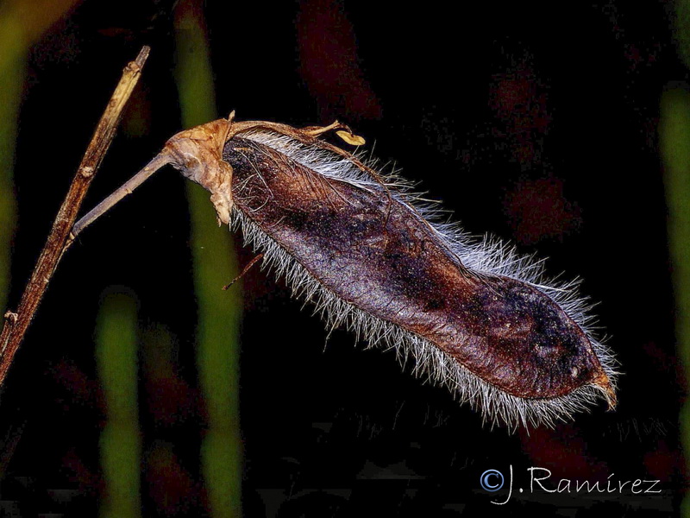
* **estimated depth of the purple-brown mottled pod at 401,271 (millimetres):** 56
* **d(pixel 183,269, the purple-brown mottled pod at 401,271) (millimetres):** 21
* **sensor-to-pixel 183,269 distance (millimetres):** 64
* **pixel 25,242 z-depth (millimetres):** 63
* **pixel 109,39 camera range (millimetres):** 60
* **distance from camera to pixel 353,63 (millimetres):** 64
* **Euclidean distance pixel 109,39 to pixel 353,63 (millimetres):** 22
